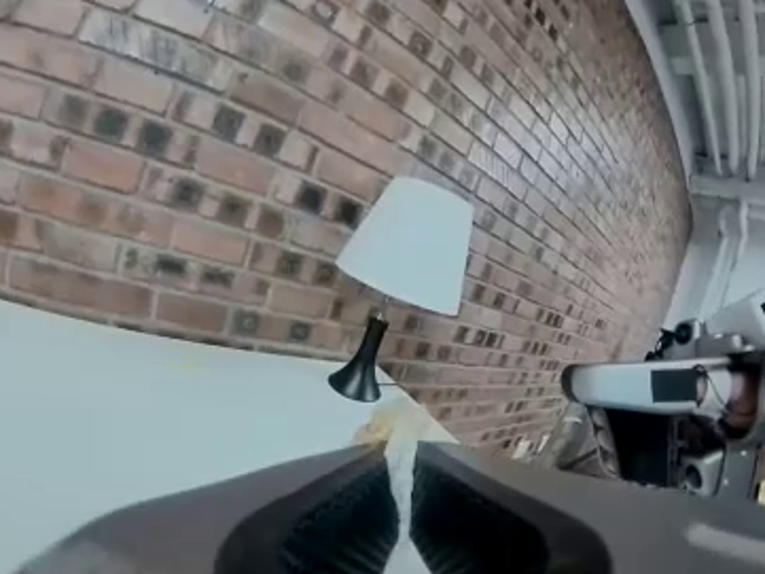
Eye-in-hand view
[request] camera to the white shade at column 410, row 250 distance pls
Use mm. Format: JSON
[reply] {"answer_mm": 444}
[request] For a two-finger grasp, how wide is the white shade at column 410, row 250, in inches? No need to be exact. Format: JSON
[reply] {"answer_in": 7}
